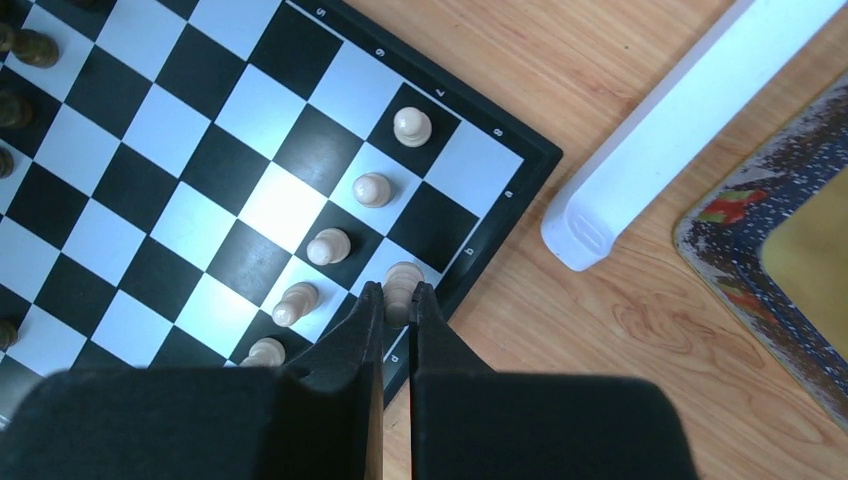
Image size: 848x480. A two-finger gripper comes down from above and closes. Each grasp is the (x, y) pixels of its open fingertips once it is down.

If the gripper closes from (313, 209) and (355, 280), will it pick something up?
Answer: Yes

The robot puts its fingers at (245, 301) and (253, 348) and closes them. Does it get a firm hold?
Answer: No

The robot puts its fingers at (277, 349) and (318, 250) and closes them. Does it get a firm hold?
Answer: No

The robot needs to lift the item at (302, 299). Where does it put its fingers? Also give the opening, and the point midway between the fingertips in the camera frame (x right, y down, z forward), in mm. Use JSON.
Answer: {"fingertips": [[273, 271], [323, 329]], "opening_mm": 36, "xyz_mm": [-56, 29, 199]}

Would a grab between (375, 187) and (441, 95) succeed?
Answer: No

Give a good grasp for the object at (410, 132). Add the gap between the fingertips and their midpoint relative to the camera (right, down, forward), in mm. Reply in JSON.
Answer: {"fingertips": [[372, 131], [454, 131]], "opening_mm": 36, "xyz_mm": [-3, -46, 188]}

